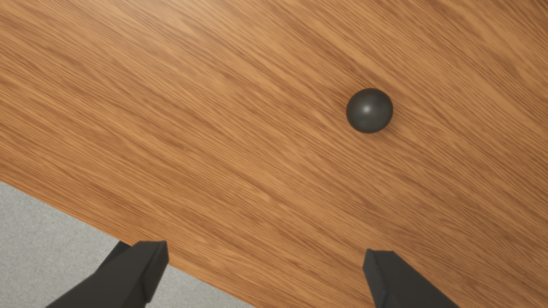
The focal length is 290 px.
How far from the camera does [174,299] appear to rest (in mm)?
1302

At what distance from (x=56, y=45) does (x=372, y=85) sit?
1.014 feet

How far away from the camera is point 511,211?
335 mm

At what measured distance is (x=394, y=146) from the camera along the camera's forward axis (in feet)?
1.012

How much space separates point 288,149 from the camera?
31.2 centimetres

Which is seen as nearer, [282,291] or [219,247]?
[219,247]

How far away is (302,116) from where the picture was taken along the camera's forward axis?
11.76 inches

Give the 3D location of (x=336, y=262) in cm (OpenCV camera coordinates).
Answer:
(7.9, 13.8, 36.9)

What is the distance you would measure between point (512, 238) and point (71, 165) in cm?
52.5

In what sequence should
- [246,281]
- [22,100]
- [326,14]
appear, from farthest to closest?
[246,281], [22,100], [326,14]

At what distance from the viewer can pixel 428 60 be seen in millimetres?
275

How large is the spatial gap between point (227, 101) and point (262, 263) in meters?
0.213

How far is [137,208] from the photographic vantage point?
1.133ft

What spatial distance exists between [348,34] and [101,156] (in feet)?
0.948

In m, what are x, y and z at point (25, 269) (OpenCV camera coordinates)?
(-1.081, 0.500, 1.254)

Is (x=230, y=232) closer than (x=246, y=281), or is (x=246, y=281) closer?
(x=230, y=232)

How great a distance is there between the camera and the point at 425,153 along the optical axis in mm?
311

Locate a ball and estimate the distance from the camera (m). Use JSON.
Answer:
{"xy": [369, 110], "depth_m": 0.253}
